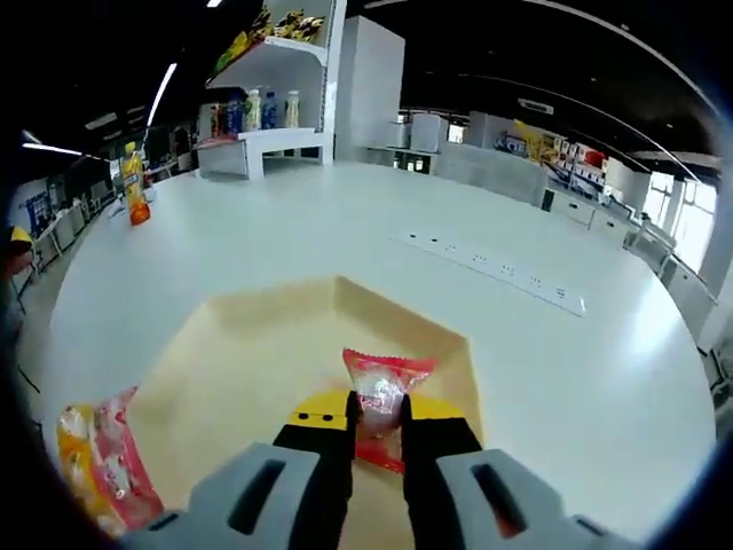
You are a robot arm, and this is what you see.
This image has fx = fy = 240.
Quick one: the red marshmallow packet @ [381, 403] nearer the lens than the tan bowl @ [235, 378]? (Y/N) Y
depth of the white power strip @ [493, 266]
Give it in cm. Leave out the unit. 29.6
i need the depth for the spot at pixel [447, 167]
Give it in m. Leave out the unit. 0.869
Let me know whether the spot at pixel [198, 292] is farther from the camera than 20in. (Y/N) N
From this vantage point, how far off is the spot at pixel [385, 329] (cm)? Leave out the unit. 16.7
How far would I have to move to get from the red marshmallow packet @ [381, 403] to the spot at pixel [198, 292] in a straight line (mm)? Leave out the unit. 224
